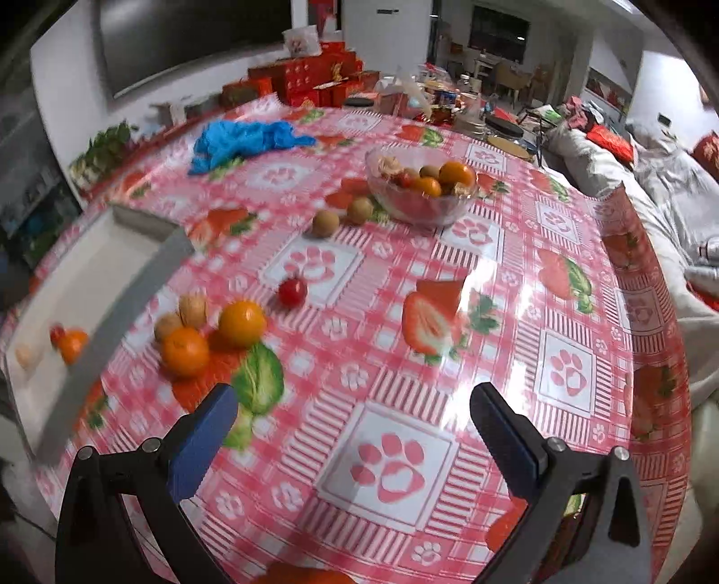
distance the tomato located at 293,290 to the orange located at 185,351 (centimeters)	9.2
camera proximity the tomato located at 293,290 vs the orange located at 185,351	orange
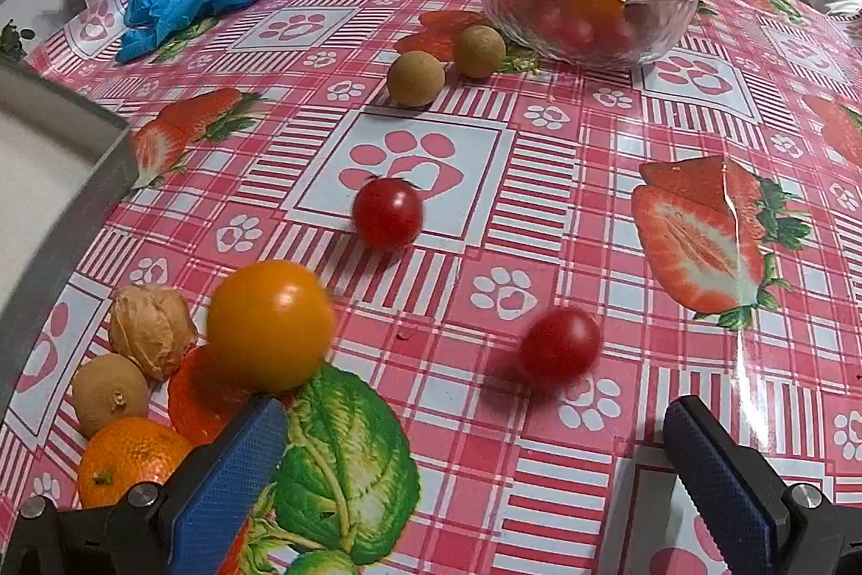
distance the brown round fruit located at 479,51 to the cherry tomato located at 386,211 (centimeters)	10.9
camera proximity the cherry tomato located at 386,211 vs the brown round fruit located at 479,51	cherry tomato
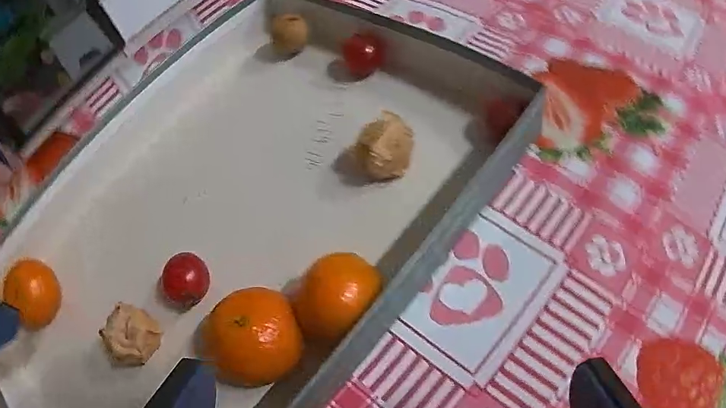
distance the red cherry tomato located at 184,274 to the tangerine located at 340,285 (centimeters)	7.7
